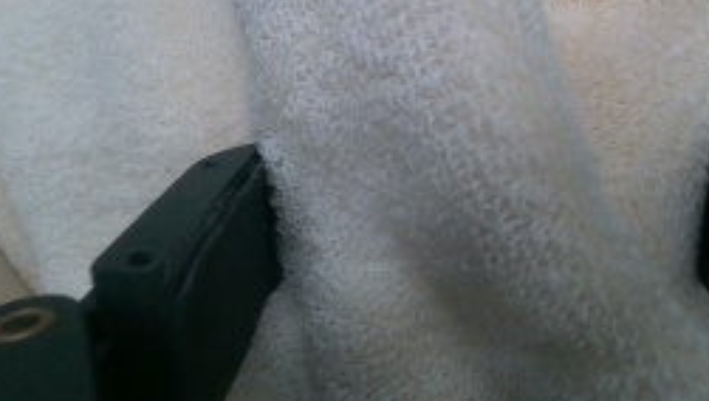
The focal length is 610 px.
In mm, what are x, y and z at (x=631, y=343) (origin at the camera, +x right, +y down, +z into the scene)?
(36, 19, 79)

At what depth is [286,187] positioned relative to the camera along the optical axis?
0.298 ft

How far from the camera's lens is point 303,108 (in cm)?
8.6

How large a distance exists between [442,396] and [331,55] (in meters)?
0.05

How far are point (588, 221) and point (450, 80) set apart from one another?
0.03 metres

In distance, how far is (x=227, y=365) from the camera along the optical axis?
78 millimetres

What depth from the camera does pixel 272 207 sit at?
9.3 cm

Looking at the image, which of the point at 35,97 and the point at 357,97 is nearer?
the point at 357,97

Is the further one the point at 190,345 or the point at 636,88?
the point at 636,88

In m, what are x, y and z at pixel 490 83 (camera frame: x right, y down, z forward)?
(0.017, -0.015, 0.074)

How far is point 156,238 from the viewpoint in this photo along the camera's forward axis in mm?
70

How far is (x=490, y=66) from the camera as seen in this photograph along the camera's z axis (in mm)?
74

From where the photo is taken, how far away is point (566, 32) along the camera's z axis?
0.330 feet

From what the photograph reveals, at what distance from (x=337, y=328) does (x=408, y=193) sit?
22mm

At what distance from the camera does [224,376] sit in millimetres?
78

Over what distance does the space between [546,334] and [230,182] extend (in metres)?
0.05

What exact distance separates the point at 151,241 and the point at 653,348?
0.212 ft

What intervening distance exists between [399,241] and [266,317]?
2.5cm

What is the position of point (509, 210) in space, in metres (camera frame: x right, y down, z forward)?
(0.019, 0.001, 0.075)

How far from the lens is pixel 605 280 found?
0.252ft

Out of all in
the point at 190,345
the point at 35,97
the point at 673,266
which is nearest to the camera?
the point at 190,345

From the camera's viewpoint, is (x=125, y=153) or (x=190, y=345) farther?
(x=125, y=153)

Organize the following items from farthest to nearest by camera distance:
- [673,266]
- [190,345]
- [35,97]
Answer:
[35,97] → [673,266] → [190,345]
